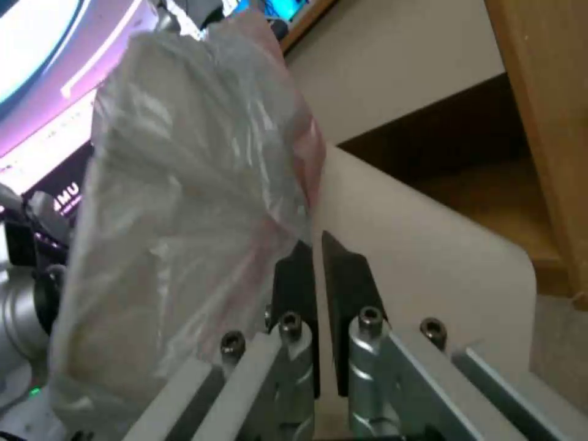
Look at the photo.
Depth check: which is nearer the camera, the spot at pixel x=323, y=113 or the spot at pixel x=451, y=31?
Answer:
Going with the spot at pixel x=451, y=31.
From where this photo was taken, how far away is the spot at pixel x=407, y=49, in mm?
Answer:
Around 386 millimeters.
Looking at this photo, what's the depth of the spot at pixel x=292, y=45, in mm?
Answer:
Roughly 484 millimeters from the viewpoint.
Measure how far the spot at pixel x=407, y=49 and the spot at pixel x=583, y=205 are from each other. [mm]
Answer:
Around 303 millimeters.
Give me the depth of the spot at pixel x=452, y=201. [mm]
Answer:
582 millimeters or so.
